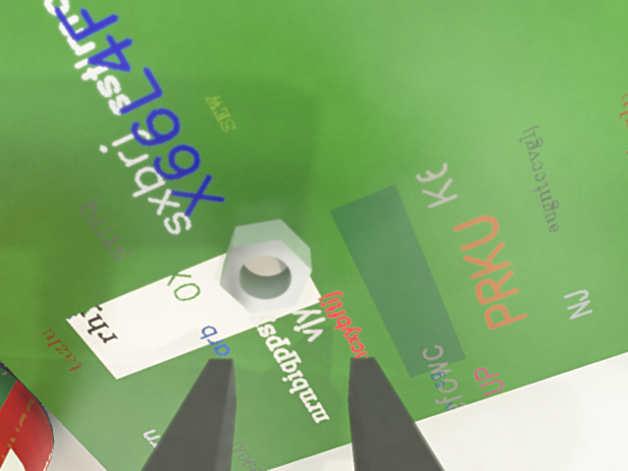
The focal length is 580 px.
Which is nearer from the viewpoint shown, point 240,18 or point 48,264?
point 240,18

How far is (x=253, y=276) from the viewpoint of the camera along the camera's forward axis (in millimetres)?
121

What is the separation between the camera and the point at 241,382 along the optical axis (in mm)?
138

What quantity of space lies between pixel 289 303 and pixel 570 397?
0.308 ft

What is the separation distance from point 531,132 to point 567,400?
0.089 m

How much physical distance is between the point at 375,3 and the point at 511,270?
0.208 ft

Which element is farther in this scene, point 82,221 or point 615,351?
point 615,351

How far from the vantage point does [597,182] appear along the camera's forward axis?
4.54 inches

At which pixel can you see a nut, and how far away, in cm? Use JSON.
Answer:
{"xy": [266, 287], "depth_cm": 11.9}

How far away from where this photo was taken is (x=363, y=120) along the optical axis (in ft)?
0.350

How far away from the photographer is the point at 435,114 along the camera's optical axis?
107 mm

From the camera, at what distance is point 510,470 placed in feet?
0.577

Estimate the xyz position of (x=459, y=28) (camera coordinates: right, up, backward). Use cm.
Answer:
(2.5, 3.5, -9.9)

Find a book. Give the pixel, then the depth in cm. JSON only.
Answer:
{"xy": [340, 126], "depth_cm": 10.7}

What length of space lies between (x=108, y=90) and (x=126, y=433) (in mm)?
88

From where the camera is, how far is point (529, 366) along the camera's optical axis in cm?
13.9

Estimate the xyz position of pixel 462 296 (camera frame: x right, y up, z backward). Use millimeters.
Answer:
(33, -14, -128)

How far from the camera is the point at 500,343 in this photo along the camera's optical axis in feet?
0.444
